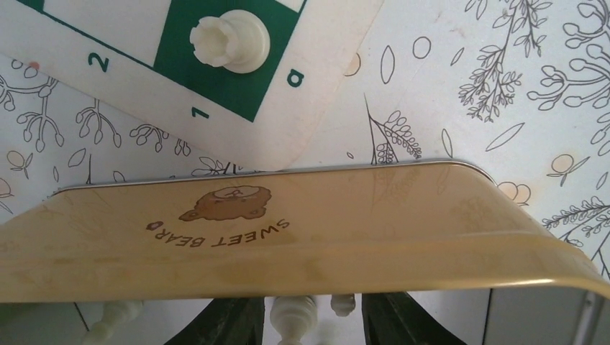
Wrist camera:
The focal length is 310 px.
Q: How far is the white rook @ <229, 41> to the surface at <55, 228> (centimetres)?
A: 7.9 centimetres
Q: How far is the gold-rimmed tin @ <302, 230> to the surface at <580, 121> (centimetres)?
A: 9.8 centimetres
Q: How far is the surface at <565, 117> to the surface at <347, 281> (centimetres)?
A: 9.5 centimetres
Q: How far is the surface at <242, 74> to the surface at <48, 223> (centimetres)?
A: 7.9 centimetres
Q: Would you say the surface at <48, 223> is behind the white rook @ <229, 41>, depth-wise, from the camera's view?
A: yes
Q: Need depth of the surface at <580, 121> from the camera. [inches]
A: 4.0 inches
